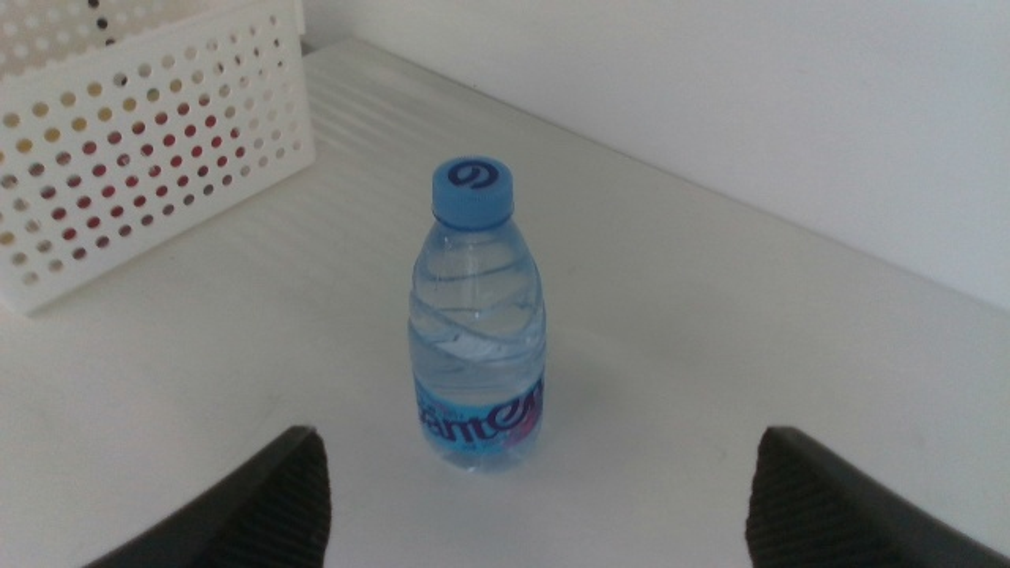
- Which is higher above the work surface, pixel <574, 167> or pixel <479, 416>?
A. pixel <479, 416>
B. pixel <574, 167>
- A. pixel <479, 416>
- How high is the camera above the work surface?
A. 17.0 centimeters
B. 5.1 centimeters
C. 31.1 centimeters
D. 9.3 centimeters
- C. 31.1 centimeters
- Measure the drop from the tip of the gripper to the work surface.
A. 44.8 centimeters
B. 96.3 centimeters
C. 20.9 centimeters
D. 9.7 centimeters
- C. 20.9 centimeters
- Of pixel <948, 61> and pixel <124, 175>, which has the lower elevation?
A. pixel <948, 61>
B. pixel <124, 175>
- B. pixel <124, 175>
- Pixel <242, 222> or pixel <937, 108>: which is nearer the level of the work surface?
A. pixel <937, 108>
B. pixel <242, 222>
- B. pixel <242, 222>
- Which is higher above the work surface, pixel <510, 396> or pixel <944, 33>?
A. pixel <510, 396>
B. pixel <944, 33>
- B. pixel <944, 33>
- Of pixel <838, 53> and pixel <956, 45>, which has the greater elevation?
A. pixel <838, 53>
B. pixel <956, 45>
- B. pixel <956, 45>
